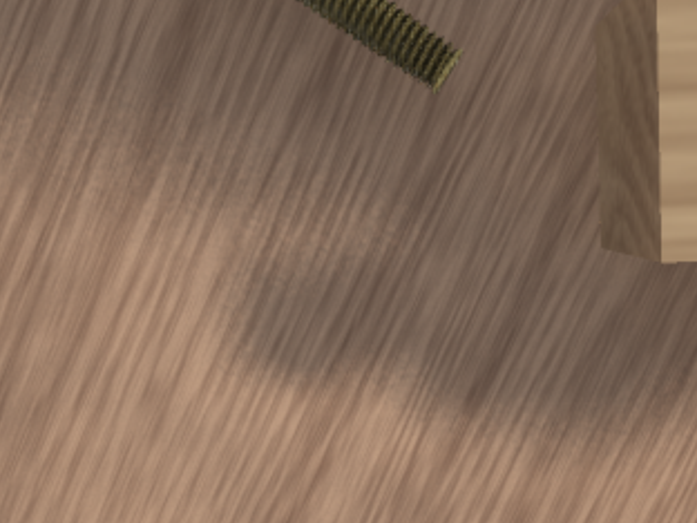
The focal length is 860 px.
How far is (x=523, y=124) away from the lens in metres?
0.205

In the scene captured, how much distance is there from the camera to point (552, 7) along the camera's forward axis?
20.3cm

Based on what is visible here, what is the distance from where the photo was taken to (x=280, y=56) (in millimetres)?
209

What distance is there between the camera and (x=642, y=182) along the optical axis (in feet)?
0.541

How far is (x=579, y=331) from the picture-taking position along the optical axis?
0.207 metres

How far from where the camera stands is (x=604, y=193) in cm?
19.9
